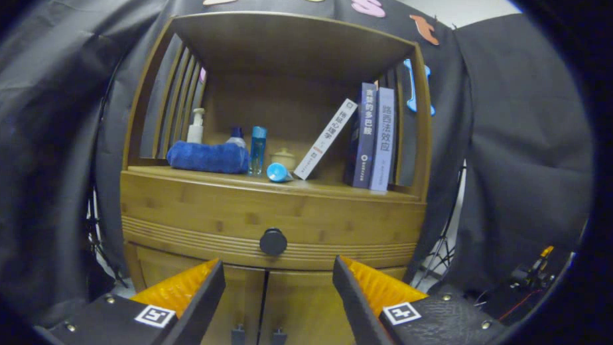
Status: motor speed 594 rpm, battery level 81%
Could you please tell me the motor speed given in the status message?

594 rpm

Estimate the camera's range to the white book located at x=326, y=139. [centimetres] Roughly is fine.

From where the picture was taken, the white book located at x=326, y=139 is about 51 cm away.

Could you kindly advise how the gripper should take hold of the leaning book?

Grip it gently by its spine and keep it supported so that it doesn't slide or knock over the nearby items.

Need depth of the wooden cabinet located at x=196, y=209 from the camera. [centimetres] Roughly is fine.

The range from the camera to the wooden cabinet located at x=196, y=209 is 28 cm.

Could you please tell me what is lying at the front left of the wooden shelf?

A rolled or folded blue towel

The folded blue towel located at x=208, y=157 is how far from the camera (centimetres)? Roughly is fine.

The camera sees the folded blue towel located at x=208, y=157 at a depth of 40 cm.

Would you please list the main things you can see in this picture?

Wooden cabinet, books, towel, bottles, small jar, dark knob, gripper fingers

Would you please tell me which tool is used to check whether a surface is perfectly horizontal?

A spirit level

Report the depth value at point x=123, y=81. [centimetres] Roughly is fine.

The depth at point x=123, y=81 is 51 cm.

